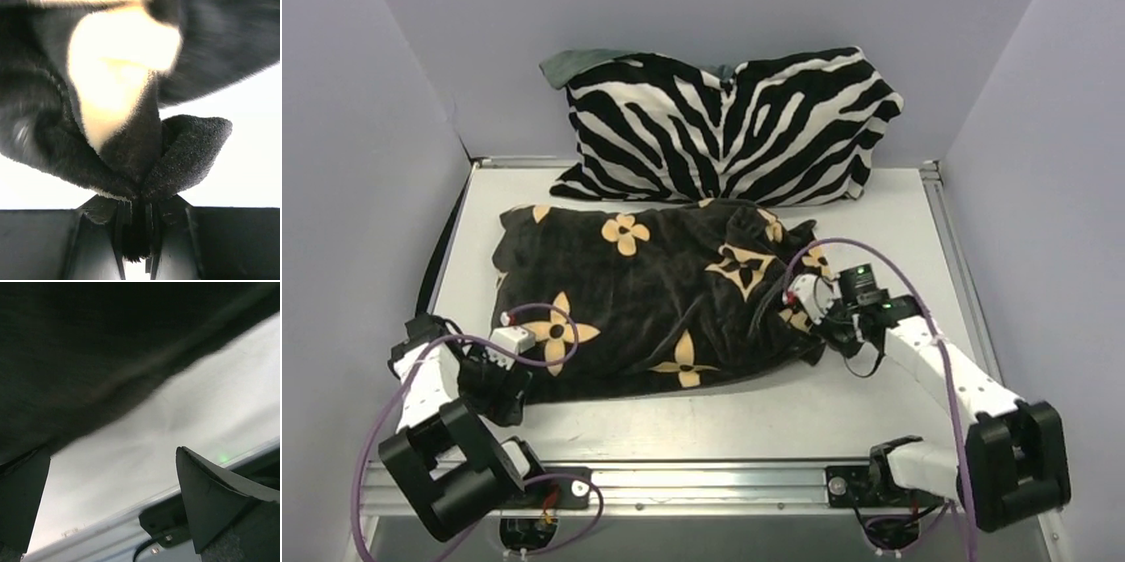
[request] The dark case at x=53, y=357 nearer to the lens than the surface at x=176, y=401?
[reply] yes
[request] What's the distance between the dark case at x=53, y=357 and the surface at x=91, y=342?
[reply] 22 mm
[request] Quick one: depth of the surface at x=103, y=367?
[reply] 128 mm
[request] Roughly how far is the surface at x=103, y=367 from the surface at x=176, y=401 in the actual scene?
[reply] 56 mm
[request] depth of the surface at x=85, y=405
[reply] 140 mm
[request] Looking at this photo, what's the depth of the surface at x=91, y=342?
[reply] 119 mm
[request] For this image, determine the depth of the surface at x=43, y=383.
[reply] 125 mm
